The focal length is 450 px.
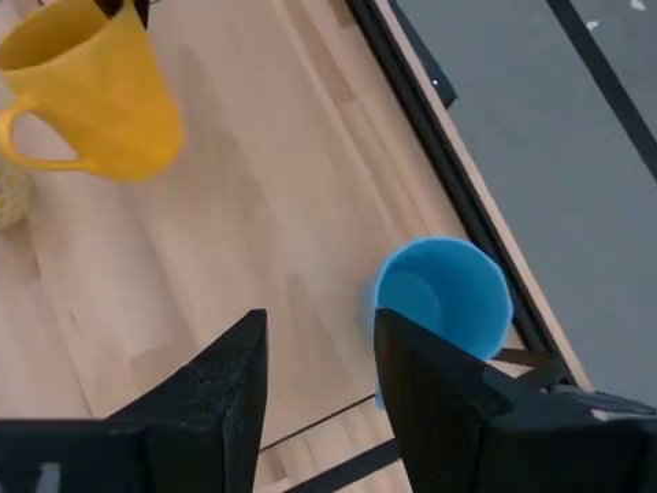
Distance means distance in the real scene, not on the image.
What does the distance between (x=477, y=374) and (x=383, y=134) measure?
40.6 cm

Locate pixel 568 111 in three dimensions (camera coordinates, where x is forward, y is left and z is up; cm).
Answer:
(147.4, -75.1, 42.4)

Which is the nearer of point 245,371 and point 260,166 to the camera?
point 245,371

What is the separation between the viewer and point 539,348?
42.4cm

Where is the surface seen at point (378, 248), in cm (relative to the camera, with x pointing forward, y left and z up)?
(38.8, -4.2, -0.2)

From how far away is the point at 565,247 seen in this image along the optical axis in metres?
1.39

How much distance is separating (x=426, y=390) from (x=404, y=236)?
14.39 inches

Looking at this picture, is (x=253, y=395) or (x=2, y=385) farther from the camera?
(x=2, y=385)

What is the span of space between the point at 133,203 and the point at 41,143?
4.45 inches

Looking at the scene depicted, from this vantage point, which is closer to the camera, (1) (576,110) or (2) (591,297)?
(2) (591,297)

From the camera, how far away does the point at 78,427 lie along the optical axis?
33 mm

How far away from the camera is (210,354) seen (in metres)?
0.08

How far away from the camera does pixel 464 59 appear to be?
4.800 feet

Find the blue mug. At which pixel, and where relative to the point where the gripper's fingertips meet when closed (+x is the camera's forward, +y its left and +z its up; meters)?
(438, 293), offset (0.257, -0.088, -0.019)

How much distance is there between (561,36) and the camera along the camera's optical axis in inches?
59.94

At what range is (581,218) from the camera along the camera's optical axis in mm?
1410

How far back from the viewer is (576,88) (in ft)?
4.90

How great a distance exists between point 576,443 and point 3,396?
1.526ft
